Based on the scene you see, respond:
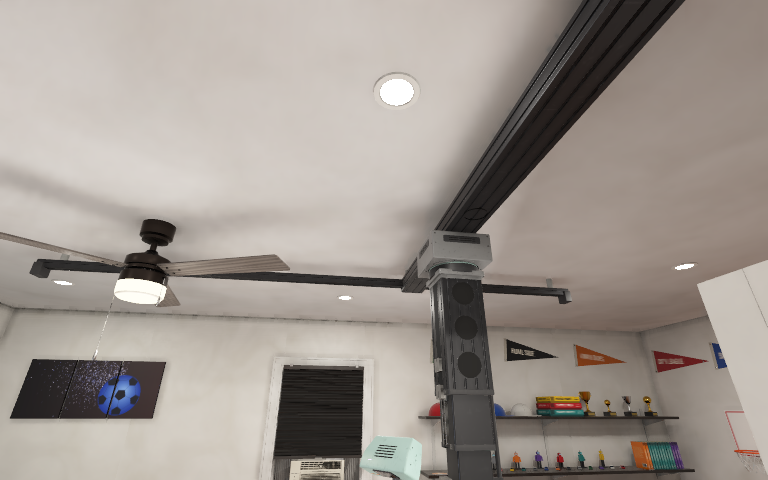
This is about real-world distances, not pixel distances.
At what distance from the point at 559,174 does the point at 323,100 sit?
0.808 metres

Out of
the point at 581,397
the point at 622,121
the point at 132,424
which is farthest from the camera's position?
the point at 581,397

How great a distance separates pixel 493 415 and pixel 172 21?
1368 millimetres

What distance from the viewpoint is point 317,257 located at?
1.903m

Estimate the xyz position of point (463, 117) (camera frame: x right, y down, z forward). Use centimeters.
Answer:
(21.4, -33.0, 98.9)

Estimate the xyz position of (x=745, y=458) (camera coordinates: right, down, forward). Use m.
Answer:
(2.646, 1.599, 2.686)

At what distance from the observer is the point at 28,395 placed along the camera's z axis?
2.627 m

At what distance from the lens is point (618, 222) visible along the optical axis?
153.9 cm

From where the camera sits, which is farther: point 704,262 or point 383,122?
point 704,262

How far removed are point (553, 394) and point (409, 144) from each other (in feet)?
10.135

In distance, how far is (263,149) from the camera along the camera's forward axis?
111.4 centimetres

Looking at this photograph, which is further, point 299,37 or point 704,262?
point 704,262

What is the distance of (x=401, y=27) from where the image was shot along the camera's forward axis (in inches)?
29.81

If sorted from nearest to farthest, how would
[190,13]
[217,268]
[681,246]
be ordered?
[190,13] < [217,268] < [681,246]

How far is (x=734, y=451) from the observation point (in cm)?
255.0

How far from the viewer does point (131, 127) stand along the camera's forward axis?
3.375 feet

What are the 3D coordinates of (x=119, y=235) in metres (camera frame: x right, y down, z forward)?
(-1.203, -0.020, 1.669)

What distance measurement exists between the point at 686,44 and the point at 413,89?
1.941ft

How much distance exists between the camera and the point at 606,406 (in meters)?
3.300

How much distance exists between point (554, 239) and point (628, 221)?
0.294 metres

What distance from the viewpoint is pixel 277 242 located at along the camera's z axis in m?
1.734

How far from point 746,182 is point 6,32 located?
2116 millimetres

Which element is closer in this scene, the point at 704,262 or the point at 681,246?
the point at 681,246
